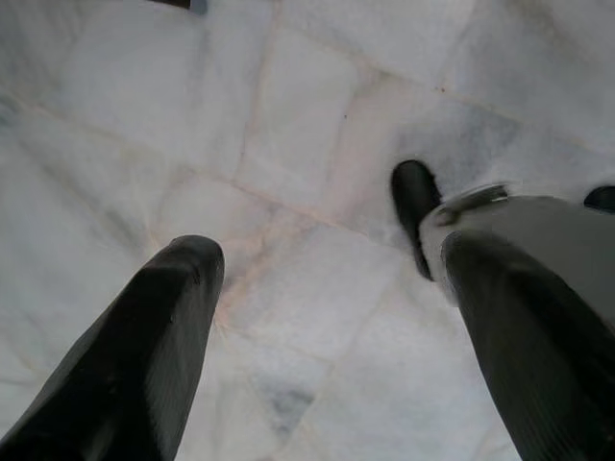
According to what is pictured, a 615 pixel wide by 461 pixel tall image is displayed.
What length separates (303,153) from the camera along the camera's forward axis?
620 mm

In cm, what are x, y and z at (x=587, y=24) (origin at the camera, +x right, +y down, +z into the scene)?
(38.1, -28.8, 54.5)

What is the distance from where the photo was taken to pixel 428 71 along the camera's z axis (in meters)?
0.577

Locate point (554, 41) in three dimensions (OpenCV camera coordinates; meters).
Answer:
(0.341, -0.268, 0.552)

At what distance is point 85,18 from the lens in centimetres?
63.1

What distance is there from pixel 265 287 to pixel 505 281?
612 millimetres

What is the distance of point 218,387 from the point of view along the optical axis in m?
0.725

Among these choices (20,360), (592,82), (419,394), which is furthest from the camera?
(20,360)

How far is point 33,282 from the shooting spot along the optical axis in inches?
31.07

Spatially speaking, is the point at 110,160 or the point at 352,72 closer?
the point at 352,72

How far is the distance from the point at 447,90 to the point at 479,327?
22.33 inches

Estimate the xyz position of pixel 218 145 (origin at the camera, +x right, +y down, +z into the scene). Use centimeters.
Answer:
(-15.1, -13.9, 63.4)

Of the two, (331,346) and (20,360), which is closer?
(331,346)

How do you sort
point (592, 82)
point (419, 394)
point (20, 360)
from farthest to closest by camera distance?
point (20, 360) → point (419, 394) → point (592, 82)

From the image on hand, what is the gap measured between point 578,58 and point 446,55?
0.595ft

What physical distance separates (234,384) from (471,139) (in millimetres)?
578

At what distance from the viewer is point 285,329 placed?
2.240 feet

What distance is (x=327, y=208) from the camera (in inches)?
24.88

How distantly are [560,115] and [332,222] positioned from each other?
0.368m

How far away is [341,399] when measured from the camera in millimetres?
693

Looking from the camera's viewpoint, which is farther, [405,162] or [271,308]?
[271,308]

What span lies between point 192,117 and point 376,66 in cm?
29.8

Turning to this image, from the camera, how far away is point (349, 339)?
0.669m
